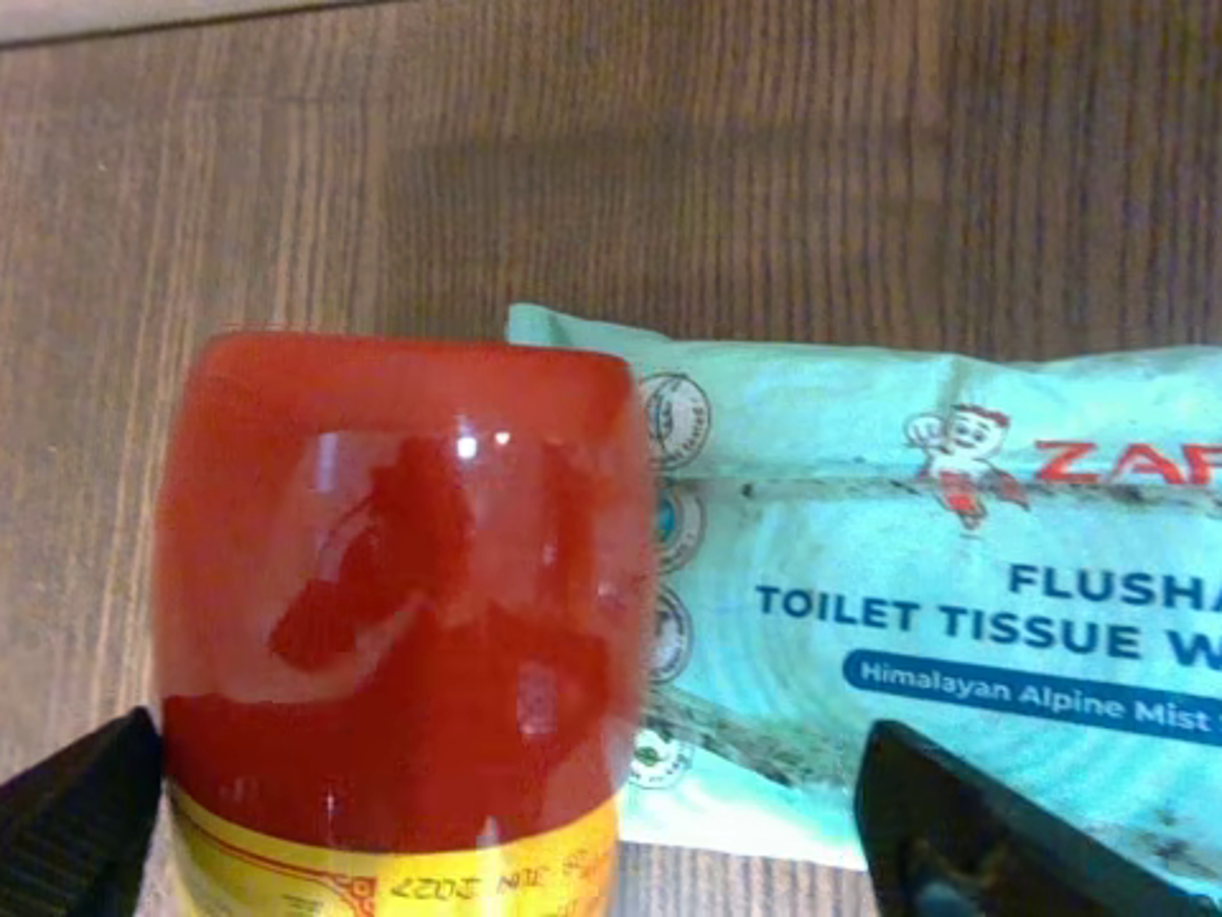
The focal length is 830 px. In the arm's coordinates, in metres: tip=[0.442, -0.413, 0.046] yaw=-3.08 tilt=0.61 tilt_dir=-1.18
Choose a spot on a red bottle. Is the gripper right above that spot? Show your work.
Red bottle: pixel (406, 543)
Going straight down, the gripper lands at: (507, 759)
Error right in the picture ≈ -0.006 m
Error up in the picture ≈ 0.024 m
Picture right, in the arm's axes = (cos(yaw), sin(yaw)) = (cos(-3.08), sin(-3.08)) = (-0.998, -0.062)
Picture up, in the arm's axes = (-sin(yaw), cos(yaw)) = (0.062, -0.998)
Move = error right × picture right + error up × picture up = -0.006 × (-0.998, -0.062) + 0.024 × (0.062, -0.998) = (0.007, -0.024) m
Target = tip + move = (0.442, -0.413) + (0.007, -0.024) = (0.449, -0.437) m
Distance to move = √(0.007² + (-0.024)²) = 0.025 m
Lined up (within 0.02 m)? 0.025 ≥ 0.02, so no
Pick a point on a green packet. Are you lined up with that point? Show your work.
Green packet: pixel (994, 551)
Going straight down, the gripper lands at: (507, 759)
Error right in the picture ≈ 0.063 m
Error up in the picture ≈ 0.025 m
Picture right, in the arm's axes = (cos(yaw), sin(yaw)) = (cos(-3.08), sin(-3.08)) = (-0.998, -0.062)
Picture up, in the arm's axes = (-sin(yaw), cos(yaw)) = (0.062, -0.998)
Move = error right × picture right + error up × picture up = 0.063 × (-0.998, -0.062) + 0.025 × (0.062, -0.998) = (-0.061, -0.029) m
Target = tip + move = (0.442, -0.413) + (-0.061, -0.029) = (0.381, -0.442) m
Distance to move = √((-0.061)² + (-0.029)²) = 0.068 m
Lined up (within 0.02 m)? 0.068 ≥ 0.02, so no
